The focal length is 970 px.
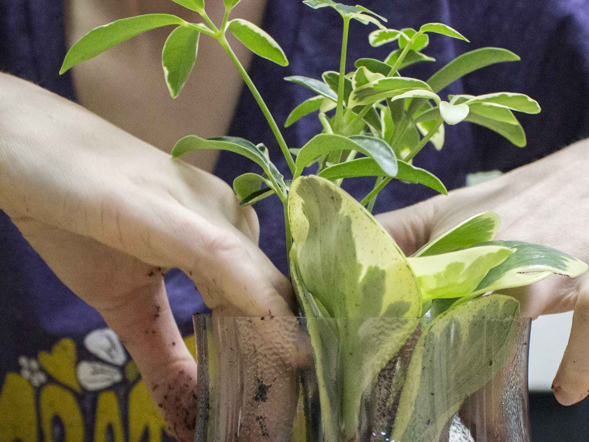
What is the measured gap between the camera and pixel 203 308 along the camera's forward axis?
2.59 ft

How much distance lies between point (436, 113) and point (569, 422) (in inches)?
47.6

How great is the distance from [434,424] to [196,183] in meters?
0.16

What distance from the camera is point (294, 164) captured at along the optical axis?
0.42 meters

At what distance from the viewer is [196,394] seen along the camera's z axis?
0.54 m

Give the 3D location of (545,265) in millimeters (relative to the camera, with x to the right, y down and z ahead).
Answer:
(102, 18, 389)

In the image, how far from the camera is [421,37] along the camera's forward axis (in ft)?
1.45

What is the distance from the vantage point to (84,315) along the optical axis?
0.85 m

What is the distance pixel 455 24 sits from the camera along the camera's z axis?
34.9 inches

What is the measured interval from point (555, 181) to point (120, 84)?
0.45 meters

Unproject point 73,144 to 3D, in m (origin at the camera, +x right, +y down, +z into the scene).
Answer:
(-0.10, -0.03, 0.45)

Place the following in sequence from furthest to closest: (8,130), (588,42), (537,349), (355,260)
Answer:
1. (537,349)
2. (588,42)
3. (8,130)
4. (355,260)

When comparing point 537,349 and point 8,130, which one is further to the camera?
point 537,349

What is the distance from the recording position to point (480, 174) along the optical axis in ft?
3.24

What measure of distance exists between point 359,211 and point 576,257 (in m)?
0.14

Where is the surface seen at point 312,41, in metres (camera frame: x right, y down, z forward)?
(0.02, -0.16, 0.86)

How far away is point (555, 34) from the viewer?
0.84 m

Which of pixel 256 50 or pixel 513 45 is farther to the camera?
pixel 513 45

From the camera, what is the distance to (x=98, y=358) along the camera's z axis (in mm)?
832

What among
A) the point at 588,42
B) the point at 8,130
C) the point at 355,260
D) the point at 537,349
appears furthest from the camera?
the point at 537,349

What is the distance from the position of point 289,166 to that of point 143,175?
86 mm

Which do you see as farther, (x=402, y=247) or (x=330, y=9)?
(x=330, y=9)

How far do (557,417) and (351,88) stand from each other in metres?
1.23
